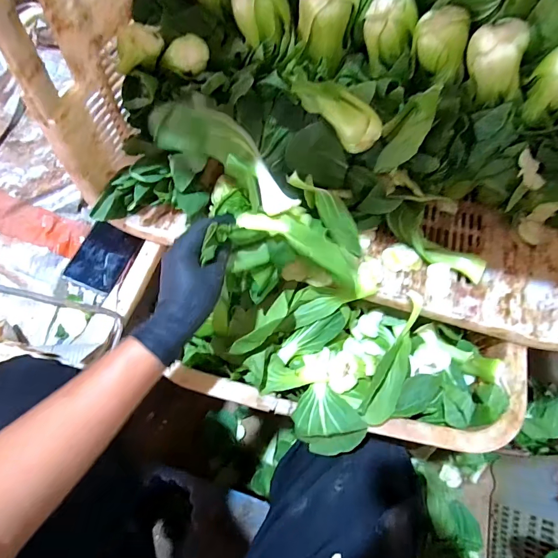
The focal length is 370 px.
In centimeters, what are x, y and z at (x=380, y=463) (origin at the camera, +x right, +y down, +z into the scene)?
(14.0, 25.5, 51.5)

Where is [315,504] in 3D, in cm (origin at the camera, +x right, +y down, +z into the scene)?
(4.6, 28.9, 47.9)

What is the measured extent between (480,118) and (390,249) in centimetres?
18.7

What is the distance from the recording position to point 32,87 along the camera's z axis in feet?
1.206

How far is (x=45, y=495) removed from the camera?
0.937 ft

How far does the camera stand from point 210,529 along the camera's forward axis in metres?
0.722

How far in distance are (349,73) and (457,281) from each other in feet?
0.996

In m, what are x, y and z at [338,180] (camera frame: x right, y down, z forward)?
(0.081, -0.134, 0.507)

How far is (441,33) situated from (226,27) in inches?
10.01

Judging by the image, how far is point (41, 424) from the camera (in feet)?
0.964

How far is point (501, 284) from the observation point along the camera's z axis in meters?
0.496

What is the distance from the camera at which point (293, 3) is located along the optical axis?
0.427 m

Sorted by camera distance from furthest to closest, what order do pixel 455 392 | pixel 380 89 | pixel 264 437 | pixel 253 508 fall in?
1. pixel 264 437
2. pixel 253 508
3. pixel 455 392
4. pixel 380 89

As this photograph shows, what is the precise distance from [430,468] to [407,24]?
90.1cm

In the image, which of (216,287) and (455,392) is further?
(455,392)

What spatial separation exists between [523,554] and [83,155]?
0.985 m

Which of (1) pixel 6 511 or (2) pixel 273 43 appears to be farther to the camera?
(2) pixel 273 43

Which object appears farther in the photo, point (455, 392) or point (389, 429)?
point (455, 392)

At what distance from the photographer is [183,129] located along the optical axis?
435 millimetres

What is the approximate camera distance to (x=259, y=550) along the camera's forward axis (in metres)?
0.475

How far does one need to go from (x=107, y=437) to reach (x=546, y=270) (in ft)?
1.859

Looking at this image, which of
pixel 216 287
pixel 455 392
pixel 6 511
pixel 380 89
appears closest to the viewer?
pixel 6 511

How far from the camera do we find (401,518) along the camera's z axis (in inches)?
18.96
